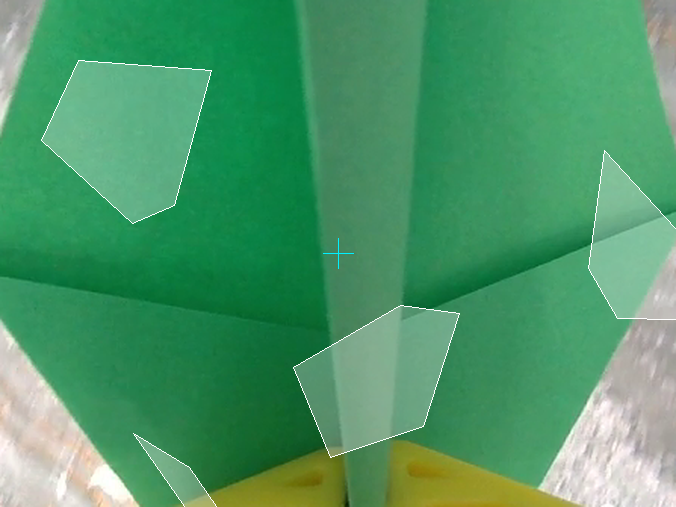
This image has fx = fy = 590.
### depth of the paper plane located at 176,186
around 3.2 inches

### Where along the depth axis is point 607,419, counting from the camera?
around 5.1 inches

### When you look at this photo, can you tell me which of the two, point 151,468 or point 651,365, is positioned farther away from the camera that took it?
point 651,365

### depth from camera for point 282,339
around 3.4 inches

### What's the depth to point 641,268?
around 4.0 inches

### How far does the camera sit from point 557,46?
around 3.5 inches

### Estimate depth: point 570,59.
around 3.5 inches

